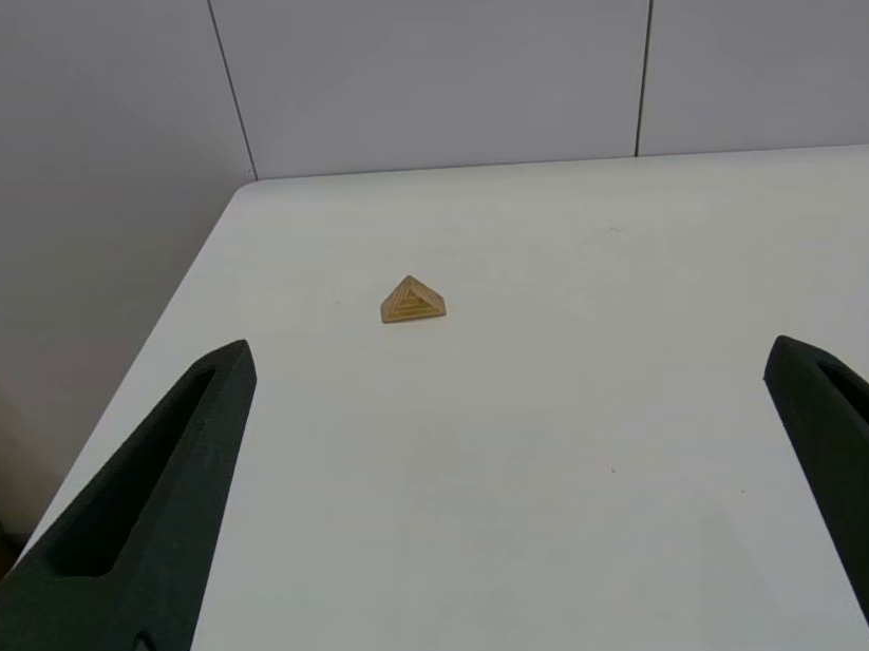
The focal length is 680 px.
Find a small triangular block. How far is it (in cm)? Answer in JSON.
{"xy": [415, 302], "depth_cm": 50.1}
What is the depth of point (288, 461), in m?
0.404
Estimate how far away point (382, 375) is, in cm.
46.0
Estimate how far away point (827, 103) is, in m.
0.672
